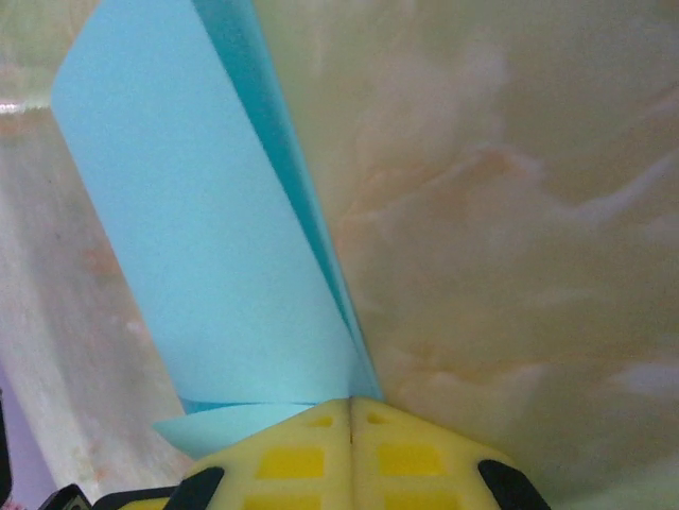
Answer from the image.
Question: Compute the norm of the vector from the point at (347, 459) to the point at (87, 235). Give it in millimetres. Return JSON.
Answer: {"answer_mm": 161}

Question: Give the depth of the point at (347, 459) relative to the camera. Give it in millimetres. Return JSON.
Answer: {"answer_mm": 65}

Question: What's the camera's distance to the point at (497, 309), in millimetres? Return JSON.
Answer: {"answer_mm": 65}

Question: From the camera's point of view, which is nearer: the point at (87, 235) or the point at (369, 181)? Return JSON.
Answer: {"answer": "point at (369, 181)"}

Question: farther from camera: the point at (418, 438) than the point at (68, 120)? Return JSON.
Answer: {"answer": false}

Question: Say the depth of the point at (573, 436). Give it in millimetres. Return JSON.
Answer: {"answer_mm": 63}

Question: distance the point at (497, 309) and the point at (418, 438)
Give it in millimetres. Return JSON.
Answer: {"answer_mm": 27}

